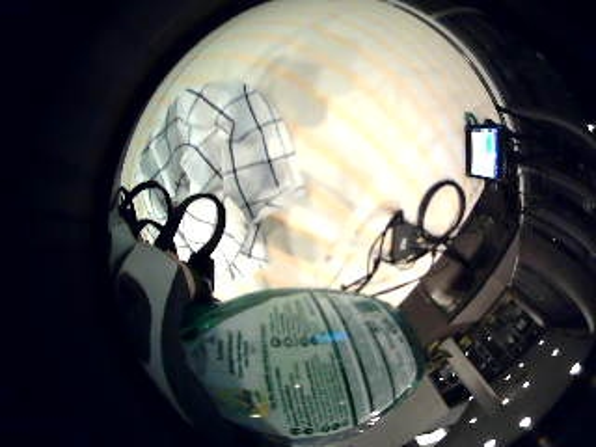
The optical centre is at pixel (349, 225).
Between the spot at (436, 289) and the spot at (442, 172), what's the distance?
0.978 m
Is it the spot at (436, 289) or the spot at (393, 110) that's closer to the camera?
the spot at (393, 110)
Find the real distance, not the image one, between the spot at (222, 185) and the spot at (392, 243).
0.322 m
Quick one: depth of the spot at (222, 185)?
0.177 m
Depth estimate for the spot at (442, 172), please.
0.274 m
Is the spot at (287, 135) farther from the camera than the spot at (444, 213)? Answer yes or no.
no
